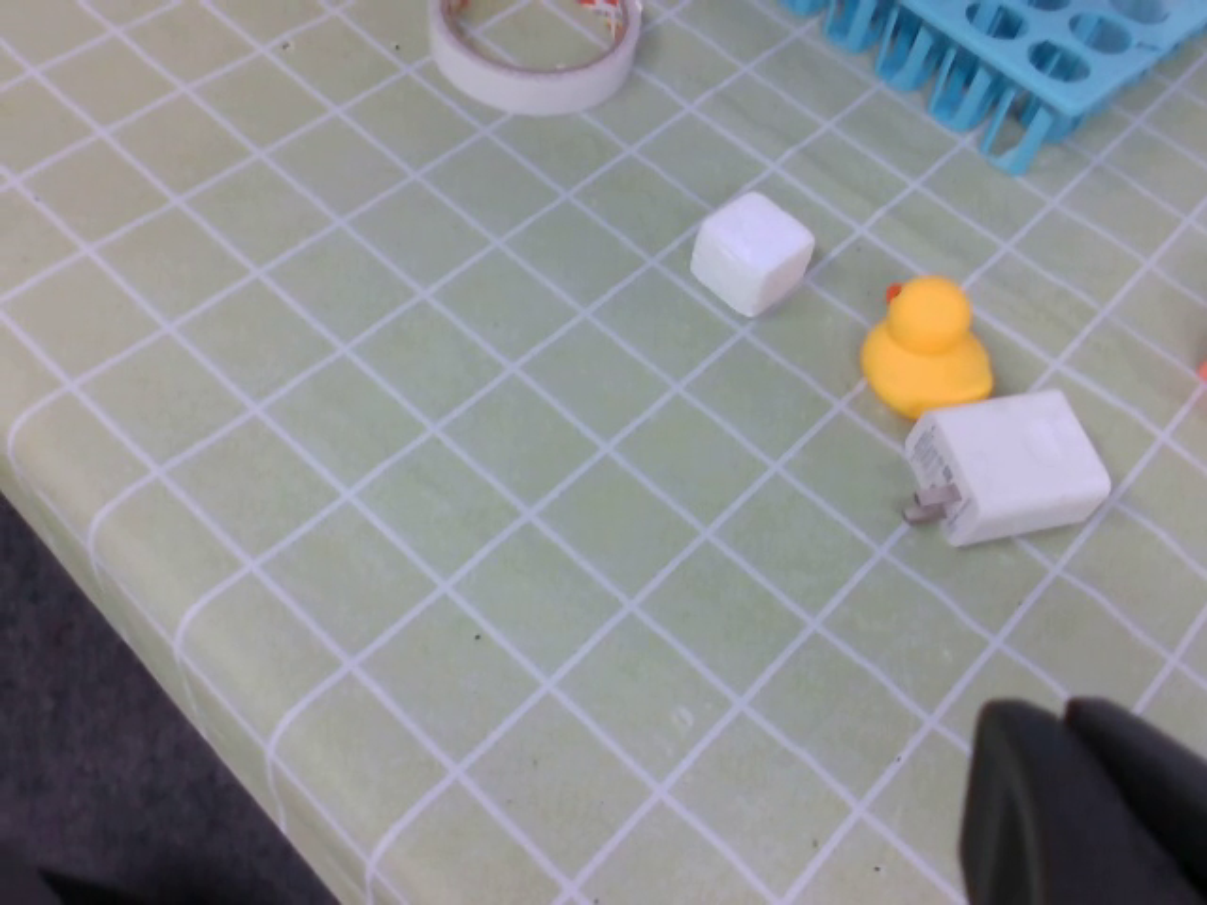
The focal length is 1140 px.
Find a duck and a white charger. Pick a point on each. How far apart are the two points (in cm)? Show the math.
Duck: at (925, 362), depth ≈ 42.9 cm
White charger: at (1008, 466), depth ≈ 40.1 cm
Gap in the image plane ≈ 4.4 cm
Depth gap = 42.9 − 40.1 = 2.8 cm
Straight-line distance = √(gap in the image plane² + depth gap²) = √(4.4² + 2.8²) = 5.2 cm
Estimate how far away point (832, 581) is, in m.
0.40
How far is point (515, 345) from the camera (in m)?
0.45
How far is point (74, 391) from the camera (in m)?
0.41
